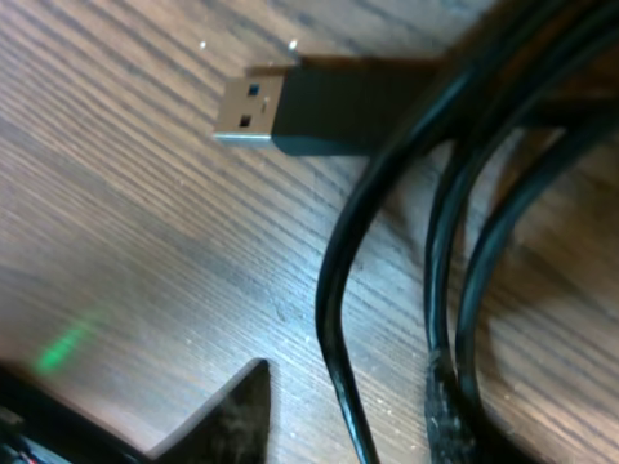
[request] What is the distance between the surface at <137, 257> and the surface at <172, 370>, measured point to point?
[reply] They're about 0.077 m apart.
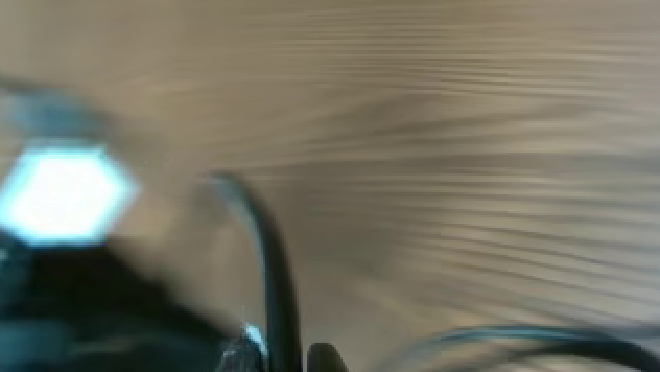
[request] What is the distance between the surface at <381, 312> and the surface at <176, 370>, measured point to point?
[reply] They're about 0.173 m apart.
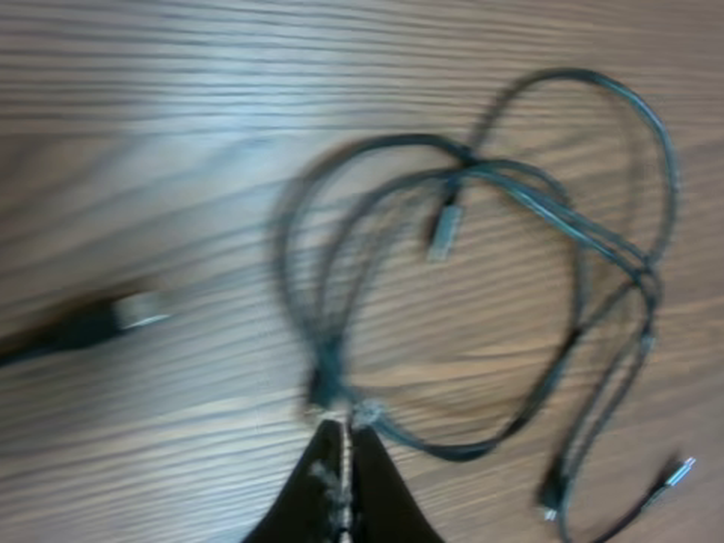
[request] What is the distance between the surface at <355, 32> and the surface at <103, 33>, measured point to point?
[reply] They're about 0.100 m apart.
